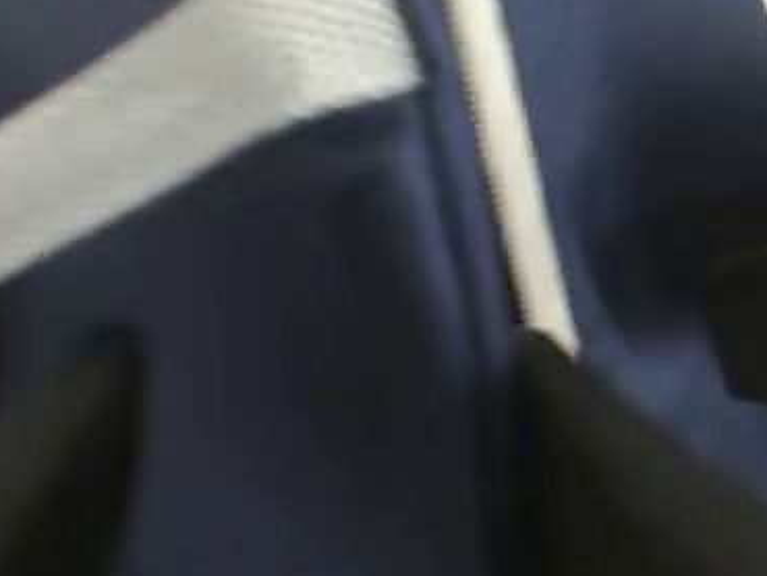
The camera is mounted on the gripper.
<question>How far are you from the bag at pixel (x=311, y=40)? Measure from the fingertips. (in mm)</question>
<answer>Approx. 50 mm</answer>
